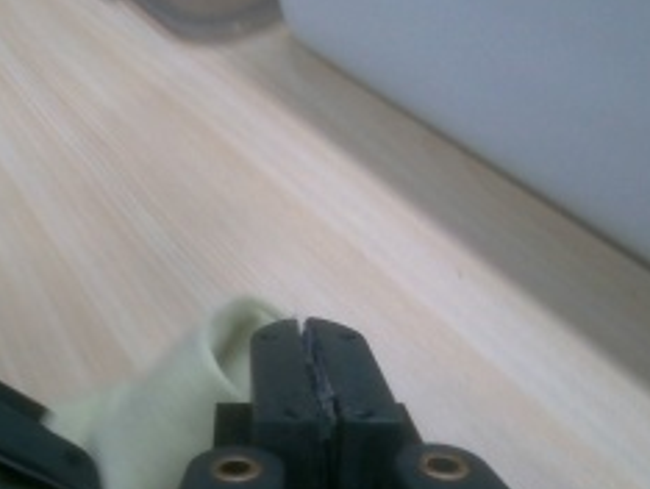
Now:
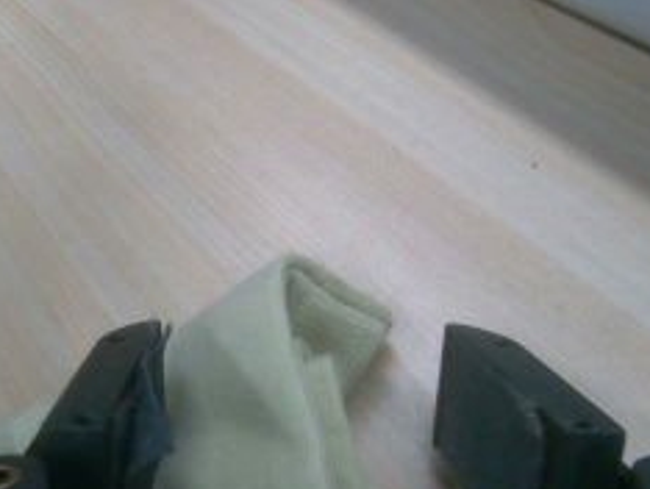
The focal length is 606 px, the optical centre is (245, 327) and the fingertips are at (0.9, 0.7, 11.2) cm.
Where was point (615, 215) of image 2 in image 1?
[514, 314]
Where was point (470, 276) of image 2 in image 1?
[405, 348]
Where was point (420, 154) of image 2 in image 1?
[378, 258]
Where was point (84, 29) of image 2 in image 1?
[128, 140]
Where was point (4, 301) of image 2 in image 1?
[41, 337]
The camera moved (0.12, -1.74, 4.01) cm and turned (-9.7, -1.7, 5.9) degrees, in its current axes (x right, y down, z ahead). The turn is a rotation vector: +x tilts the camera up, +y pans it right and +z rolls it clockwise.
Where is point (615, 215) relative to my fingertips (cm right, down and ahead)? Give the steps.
Match in image 1: (514, 314)
Lens distortion: small
With the camera's turn undone = (514, 314) rotated by (9.7, 1.7, -5.9) degrees = (534, 179)
Shift in x = 534 - 615 = -81 px
Pixels from centre = 534 - 245 = 289 px
Depth = (focal length * move right - pixels from centre * move ahead) / shift = (606 * 0.12 - 289 * 4.01) / (-81) = (72.72 - 1158.89) / (-81) = -1086.17 / (-81) = 13.4 cm
Right of the camera = (x - centre x) * depth / focal length = (615 - 245) * 13.4 / 606 = 8.2 cm
Down from the camera = (y - centre y) * depth / focal length = (215 - 327) * 13.4 / 606 = -2.5 cm
From the fingertips = (right, down, depth) - fingertips = (8.2, -2.5, 13.4) - (0.9, 0.7, 11.2) = (7.3, -3.2, 2.2) cm
Would closing now pinch that exact spot? no
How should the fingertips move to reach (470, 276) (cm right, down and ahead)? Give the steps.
Match in image 1: (405, 348)
Lens distortion: small
With the camera's turn undone = (405, 348) rotated by (9.7, 1.7, -5.9) degrees = (422, 227)
Shift in y = 227 - 276 = -49 px
Pixels from centre = 227 - 327 = -100 px
Depth = (focal length * move down - pixels from centre * move ahead) / shift = (606 * (-1.74) - (-100) * 4.01) / (-49) = (-1054.44 - (-401)) / (-49) = -653.44 / (-49) = 13.3 cm
Right of the camera = (x - centre x) * depth / focal length = (470 - 245) * 13.3 / 606 = 4.9 cm
Down from the camera = (y - centre y) * depth / focal length = (276 - 327) * 13.3 / 606 = -1.1 cm
From the fingertips = (right, down, depth) - fingertips = (4.9, -1.1, 13.3) - (0.9, 0.7, 11.2) = (4.0, -1.8, 2.1) cm
Would closing now pinch that exact spot? no
